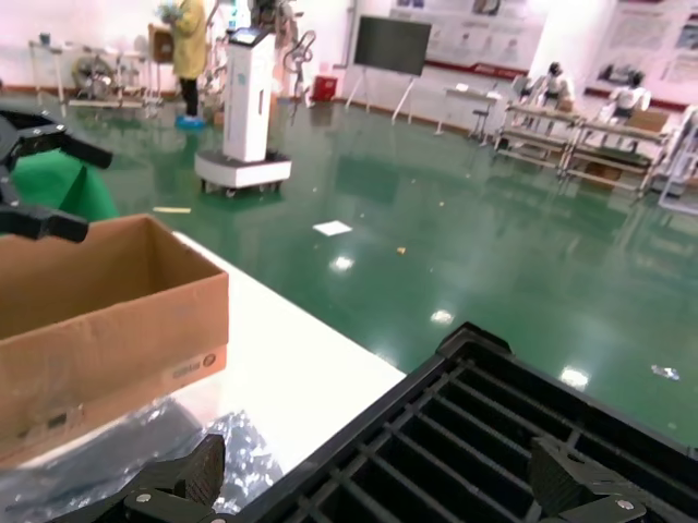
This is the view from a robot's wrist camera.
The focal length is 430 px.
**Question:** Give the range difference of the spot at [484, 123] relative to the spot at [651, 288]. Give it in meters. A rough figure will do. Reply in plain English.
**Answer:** Around 3.5 m deeper.

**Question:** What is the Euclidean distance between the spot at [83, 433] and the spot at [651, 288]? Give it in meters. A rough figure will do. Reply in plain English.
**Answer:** Somewhere around 3.6 m.

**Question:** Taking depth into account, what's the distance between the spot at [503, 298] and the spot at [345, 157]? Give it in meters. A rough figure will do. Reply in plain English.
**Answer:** About 3.0 m.

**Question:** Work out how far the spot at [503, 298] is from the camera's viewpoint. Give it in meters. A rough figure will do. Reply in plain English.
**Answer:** I'd estimate 2.6 m.

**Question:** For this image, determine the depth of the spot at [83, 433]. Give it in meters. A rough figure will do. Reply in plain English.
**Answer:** The camera is 0.5 m from the spot at [83, 433].

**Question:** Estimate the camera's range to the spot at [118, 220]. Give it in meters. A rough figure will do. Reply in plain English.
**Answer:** I'd say 0.7 m.

